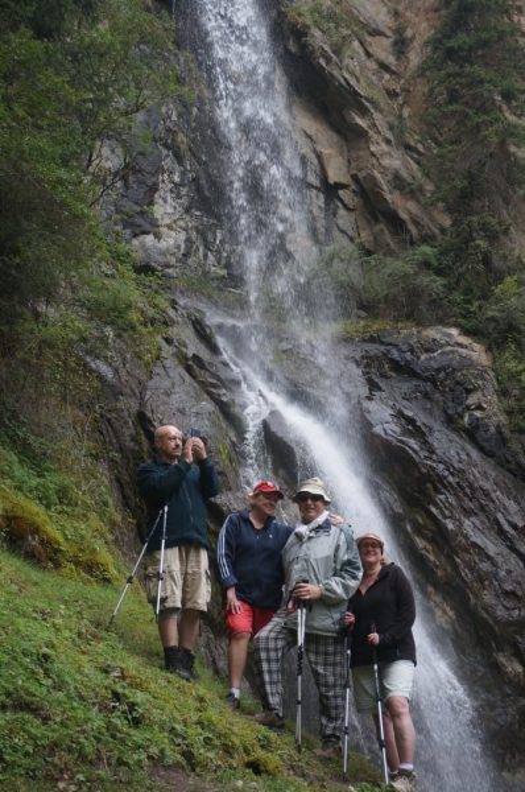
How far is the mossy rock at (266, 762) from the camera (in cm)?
447.7
